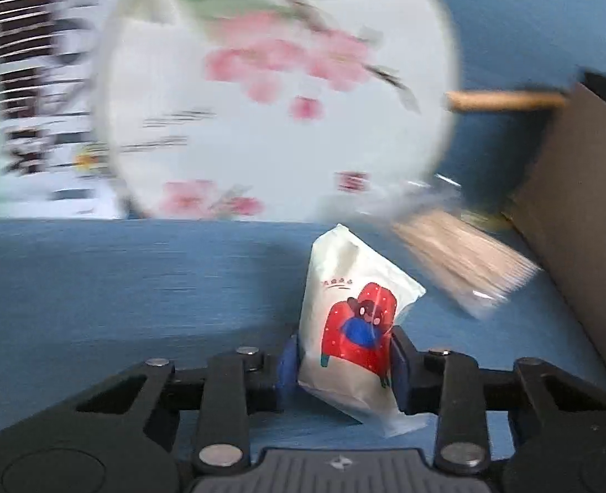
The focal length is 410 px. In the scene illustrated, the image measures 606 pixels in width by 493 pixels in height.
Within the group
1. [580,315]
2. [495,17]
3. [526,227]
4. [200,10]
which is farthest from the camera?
[526,227]

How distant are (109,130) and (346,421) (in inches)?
6.70

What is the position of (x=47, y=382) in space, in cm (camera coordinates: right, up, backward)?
(-9.6, -5.0, -12.6)

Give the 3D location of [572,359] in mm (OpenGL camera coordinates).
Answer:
(147, -64, -185)

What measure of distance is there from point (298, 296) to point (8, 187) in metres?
0.168

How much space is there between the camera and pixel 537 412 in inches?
2.64

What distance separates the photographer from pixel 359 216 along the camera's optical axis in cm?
24.5

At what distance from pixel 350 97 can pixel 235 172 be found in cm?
7.2

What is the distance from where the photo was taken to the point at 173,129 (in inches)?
7.59

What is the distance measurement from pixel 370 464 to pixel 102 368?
117mm

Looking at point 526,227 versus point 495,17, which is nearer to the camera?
point 495,17

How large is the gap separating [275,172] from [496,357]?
5.87 inches

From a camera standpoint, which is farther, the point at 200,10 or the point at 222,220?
the point at 222,220

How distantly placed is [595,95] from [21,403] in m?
0.325

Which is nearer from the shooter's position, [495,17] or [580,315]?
[495,17]

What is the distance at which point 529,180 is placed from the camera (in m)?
0.259

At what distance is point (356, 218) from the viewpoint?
244 mm

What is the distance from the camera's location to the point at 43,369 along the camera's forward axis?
13.0 cm

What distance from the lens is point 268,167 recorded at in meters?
0.218

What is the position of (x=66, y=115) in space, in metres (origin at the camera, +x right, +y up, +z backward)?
(-0.119, 0.063, -0.173)

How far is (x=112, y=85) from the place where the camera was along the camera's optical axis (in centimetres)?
17.2

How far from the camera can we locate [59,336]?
5.59 inches

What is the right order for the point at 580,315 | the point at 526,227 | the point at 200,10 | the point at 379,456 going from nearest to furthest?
1. the point at 379,456
2. the point at 200,10
3. the point at 580,315
4. the point at 526,227
